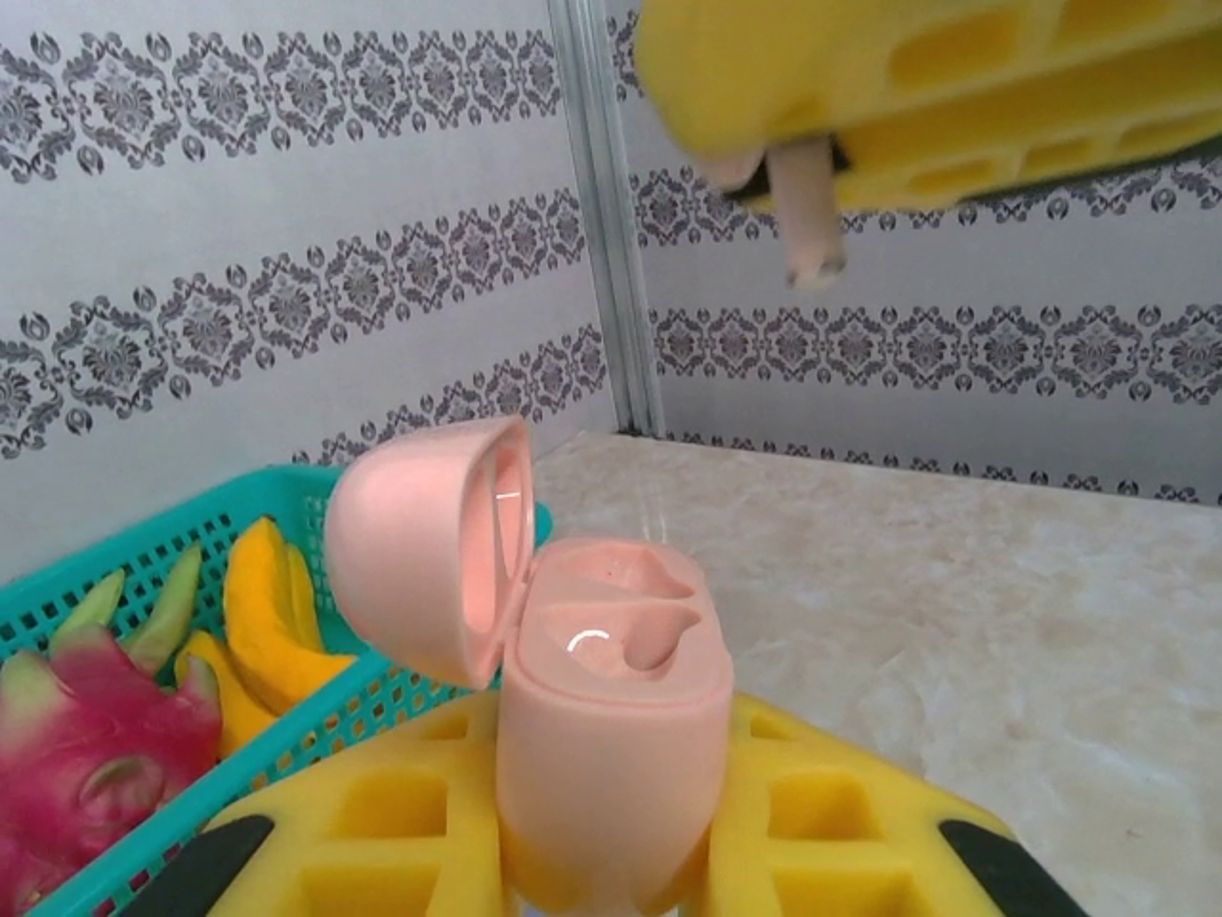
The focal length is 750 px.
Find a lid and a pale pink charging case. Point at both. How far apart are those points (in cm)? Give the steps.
Lid: pixel (430, 514), depth ≈ 6.1 cm
Pale pink charging case: pixel (600, 625), depth ≈ 7.4 cm
Offset in the image plane ≈ 1.8 cm
Depth offset = 7.4 - 6.1 = 1.3 cm
Distance = sqrt(offset in the image plane^2 + depth offset^2) = sqrt(1.8^2 + 1.3^2) = 2.2 cm
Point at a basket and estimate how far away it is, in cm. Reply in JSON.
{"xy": [375, 696], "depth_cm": 29.6}
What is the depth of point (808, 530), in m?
0.521
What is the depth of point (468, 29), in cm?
60.3
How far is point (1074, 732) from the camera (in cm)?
32.6
